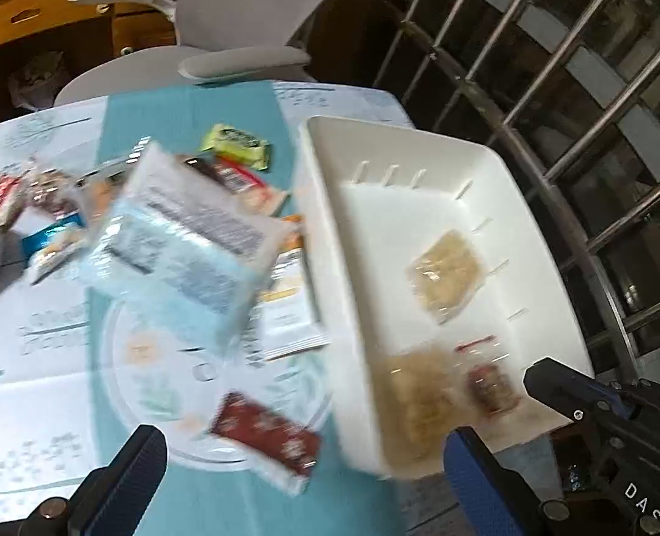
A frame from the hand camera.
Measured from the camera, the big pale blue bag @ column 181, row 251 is 27.7 centimetres away.
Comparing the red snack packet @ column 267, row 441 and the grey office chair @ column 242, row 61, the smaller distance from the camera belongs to the red snack packet.
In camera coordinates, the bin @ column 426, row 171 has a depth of 43.8 centimetres.
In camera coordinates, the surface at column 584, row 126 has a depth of 41.8 centimetres.
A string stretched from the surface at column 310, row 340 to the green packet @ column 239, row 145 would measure 23.0 centimetres.
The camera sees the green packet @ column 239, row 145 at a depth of 39.3 centimetres.
